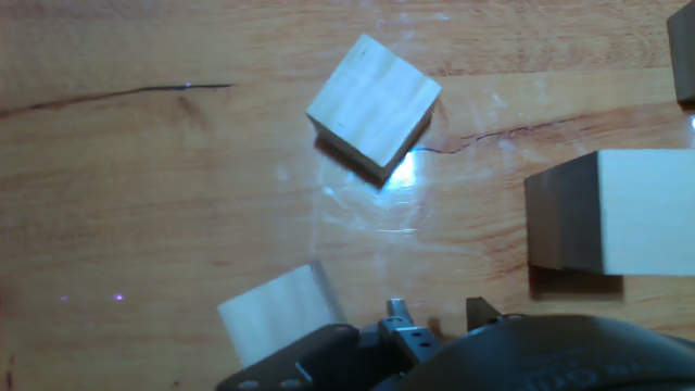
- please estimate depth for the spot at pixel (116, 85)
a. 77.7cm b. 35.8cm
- b
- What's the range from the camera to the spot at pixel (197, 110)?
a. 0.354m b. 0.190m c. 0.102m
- a
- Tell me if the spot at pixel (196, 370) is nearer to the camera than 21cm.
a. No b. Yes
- a
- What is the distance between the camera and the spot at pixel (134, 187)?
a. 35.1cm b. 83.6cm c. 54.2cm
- a
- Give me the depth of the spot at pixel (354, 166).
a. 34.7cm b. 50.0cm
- a
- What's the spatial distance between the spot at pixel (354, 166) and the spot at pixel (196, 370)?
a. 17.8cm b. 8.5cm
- a
